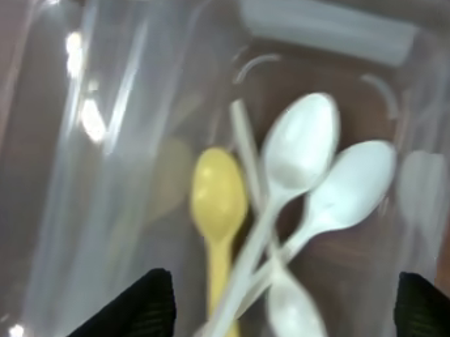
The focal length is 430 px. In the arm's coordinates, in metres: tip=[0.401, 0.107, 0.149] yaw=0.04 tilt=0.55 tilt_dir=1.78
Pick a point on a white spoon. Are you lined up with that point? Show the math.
White spoon: pixel (301, 143)
Spot straight below the gripper: (312, 225)
Error right in the image: about -0.006 m
Error up in the image: about 0.047 m
Image right, in the arm's axes = (cos(yaw), sin(yaw)) = (cos(0.04), sin(0.04)) = (0.999, 0.040)
Image up, in the arm's axes = (-sin(yaw), cos(yaw)) = (-0.040, 0.999)
Move = error right * image right + error up * image up = -0.006 * (0.999, 0.040) + 0.047 * (-0.040, 0.999) = (-0.008, 0.047) m
Goal = tip + move = (0.401, 0.107) + (-0.008, 0.047) = (0.393, 0.154) m
Length of the move = sqrt((-0.008)^2 + 0.047^2) = 0.048 m
Lined up (within 0.02 m)? 0.048 >= 0.02, so no
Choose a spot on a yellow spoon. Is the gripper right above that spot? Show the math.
Yellow spoon: pixel (219, 197)
Spot straight below the gripper: (312, 225)
Error right in the image: about -0.053 m
Error up in the image: about 0.015 m
Image right, in the arm's axes = (cos(yaw), sin(yaw)) = (cos(0.04), sin(0.04)) = (0.999, 0.040)
Image up, in the arm's axes = (-sin(yaw), cos(yaw)) = (-0.040, 0.999)
Move = error right * image right + error up * image up = -0.053 * (0.999, 0.040) + 0.015 * (-0.040, 0.999) = (-0.054, 0.013) m
Goal = tip + move = (0.401, 0.107) + (-0.054, 0.013) = (0.347, 0.120) m
Length of the move = sqrt((-0.054)^2 + 0.013^2) = 0.056 m
Lined up (within 0.02 m)? 0.056 >= 0.02, so no
